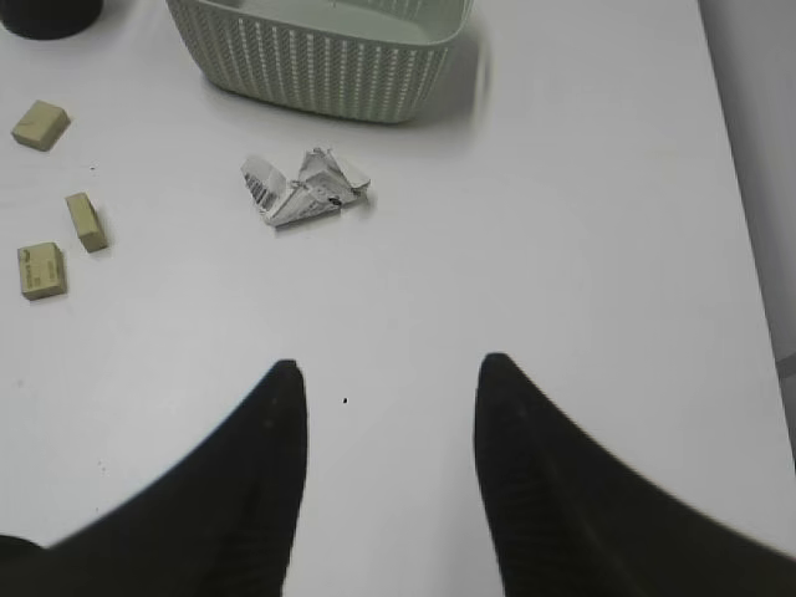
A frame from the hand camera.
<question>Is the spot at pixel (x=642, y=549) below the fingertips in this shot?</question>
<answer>Yes.</answer>
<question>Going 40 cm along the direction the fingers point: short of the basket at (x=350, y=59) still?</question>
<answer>No.</answer>
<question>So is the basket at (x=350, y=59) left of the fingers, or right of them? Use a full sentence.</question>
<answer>With respect to the fingers, the basket at (x=350, y=59) is located on the left.</answer>
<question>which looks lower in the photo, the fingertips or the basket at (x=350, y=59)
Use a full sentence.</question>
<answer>The fingertips are lower in the photo.</answer>
